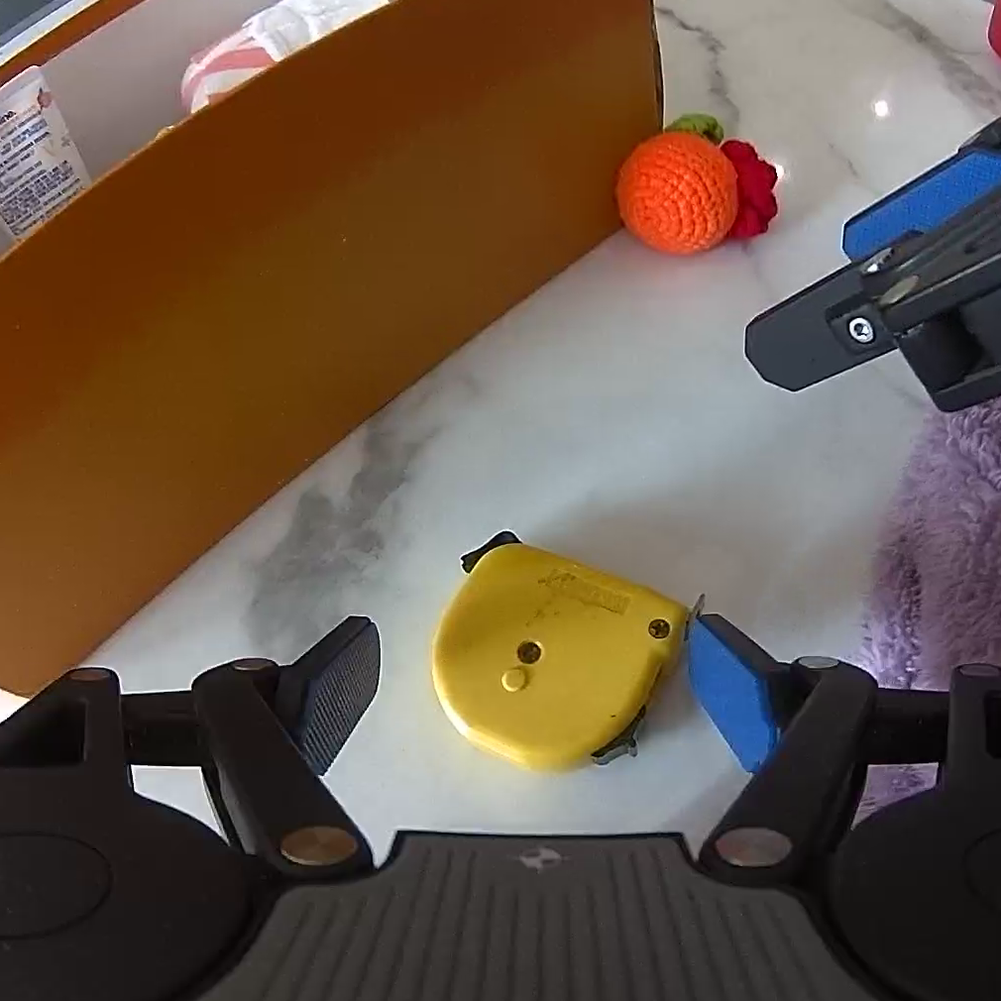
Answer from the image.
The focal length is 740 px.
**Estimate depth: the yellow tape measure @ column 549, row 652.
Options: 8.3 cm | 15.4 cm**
15.4 cm

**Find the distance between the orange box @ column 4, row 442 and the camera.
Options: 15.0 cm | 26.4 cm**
15.0 cm

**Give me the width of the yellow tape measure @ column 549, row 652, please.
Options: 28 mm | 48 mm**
48 mm

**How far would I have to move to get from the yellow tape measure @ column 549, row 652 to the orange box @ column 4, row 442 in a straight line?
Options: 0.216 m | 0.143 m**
0.143 m

